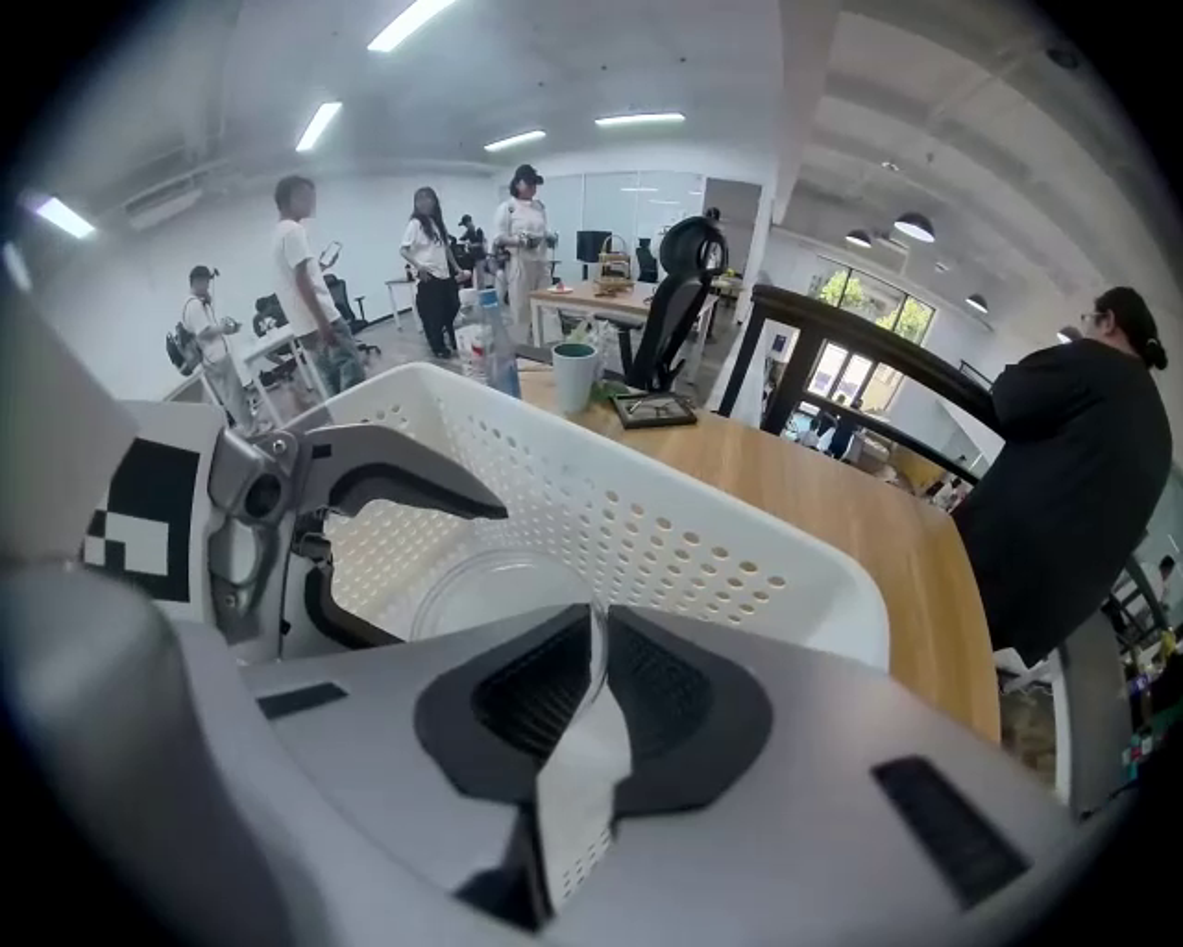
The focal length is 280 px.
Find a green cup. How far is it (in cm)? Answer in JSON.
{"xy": [577, 376], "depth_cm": 49.5}
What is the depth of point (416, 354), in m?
2.70
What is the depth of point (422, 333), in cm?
316.6
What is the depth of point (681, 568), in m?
0.16
